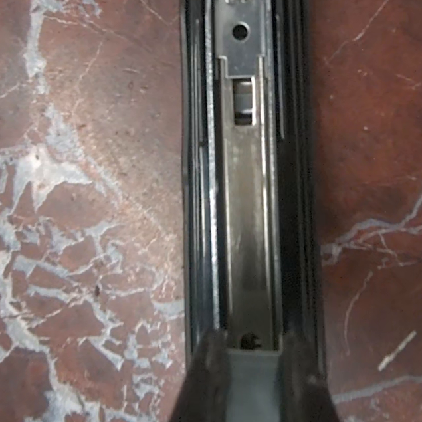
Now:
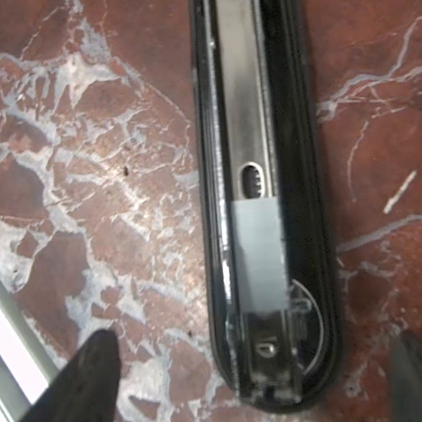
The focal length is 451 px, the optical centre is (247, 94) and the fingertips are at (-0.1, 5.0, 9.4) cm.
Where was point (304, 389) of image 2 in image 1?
out of view
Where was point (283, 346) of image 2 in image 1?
out of view
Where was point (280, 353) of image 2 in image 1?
out of view
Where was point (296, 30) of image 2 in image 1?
[308, 165]
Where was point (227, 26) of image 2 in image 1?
[233, 164]
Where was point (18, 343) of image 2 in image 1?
out of view
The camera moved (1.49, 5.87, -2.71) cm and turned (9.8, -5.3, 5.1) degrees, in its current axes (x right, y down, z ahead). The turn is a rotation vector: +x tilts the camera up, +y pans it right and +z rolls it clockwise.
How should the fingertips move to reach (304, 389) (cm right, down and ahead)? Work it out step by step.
Match in image 1: out of view, so can't triangulate
Estimated depth ≈ 12.1 cm
Right of the camera ≈ 1.5 cm
Down from the camera ≈ 7.4 cm
Offset = (right, down, depth) - fingertips = (1.5, 7.4, 12.1) - (-0.1, 5.0, 9.4) = (1.6, 2.4, 2.7) cm
Between the fingers? no
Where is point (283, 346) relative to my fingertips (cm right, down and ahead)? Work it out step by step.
Match in image 1: out of view, so can't triangulate
Estimated depth ≈ 11.5 cm
Right of the camera ≈ 0.9 cm
Down from the camera ≈ 6.0 cm
Offset = (right, down, depth) - fingertips = (0.9, 6.0, 11.5) - (-0.1, 5.0, 9.4) = (1.0, 1.0, 2.1) cm
Between the fingers? maybe
